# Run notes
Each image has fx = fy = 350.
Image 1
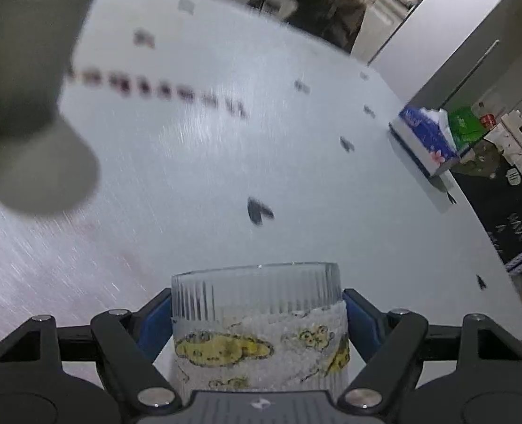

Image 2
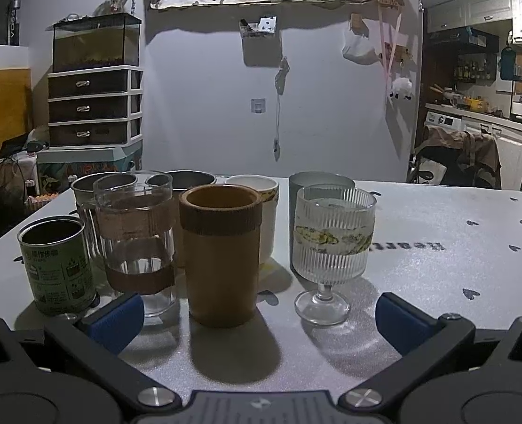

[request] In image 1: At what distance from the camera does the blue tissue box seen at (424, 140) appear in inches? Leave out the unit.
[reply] 20.6
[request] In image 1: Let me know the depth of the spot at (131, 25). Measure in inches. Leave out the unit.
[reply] 14.3
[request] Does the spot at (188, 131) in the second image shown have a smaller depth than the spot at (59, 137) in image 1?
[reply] No.
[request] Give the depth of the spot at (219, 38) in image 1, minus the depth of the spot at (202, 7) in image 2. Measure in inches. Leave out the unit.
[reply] -28.1
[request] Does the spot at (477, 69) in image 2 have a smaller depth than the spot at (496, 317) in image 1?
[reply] No.
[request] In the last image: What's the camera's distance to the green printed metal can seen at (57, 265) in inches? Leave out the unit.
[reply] 11.6
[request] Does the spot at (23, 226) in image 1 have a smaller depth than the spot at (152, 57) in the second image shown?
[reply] Yes.
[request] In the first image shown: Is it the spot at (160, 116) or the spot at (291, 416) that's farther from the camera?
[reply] spot at (160, 116)
